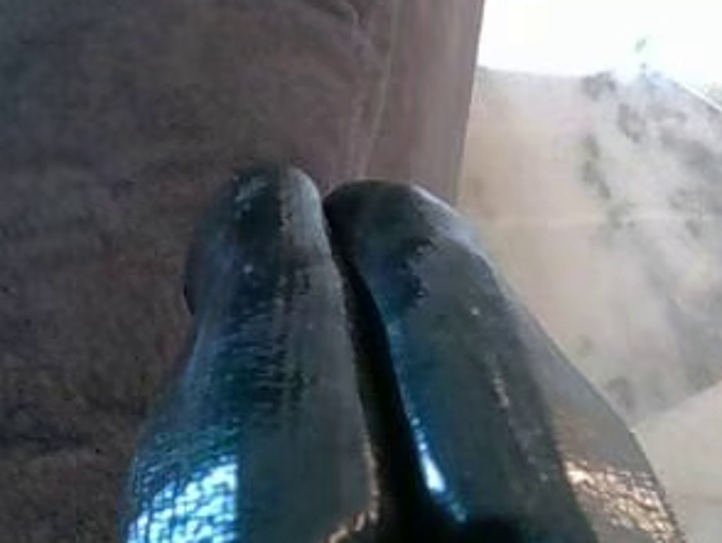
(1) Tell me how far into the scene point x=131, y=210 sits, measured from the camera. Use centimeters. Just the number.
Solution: 19.5
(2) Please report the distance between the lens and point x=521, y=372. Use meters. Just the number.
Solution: 0.066
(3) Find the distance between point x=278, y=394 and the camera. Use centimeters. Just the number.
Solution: 6.0
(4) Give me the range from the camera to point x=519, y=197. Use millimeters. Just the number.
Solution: 877
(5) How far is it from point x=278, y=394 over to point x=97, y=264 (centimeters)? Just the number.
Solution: 13.5
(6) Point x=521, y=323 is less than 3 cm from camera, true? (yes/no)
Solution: No.
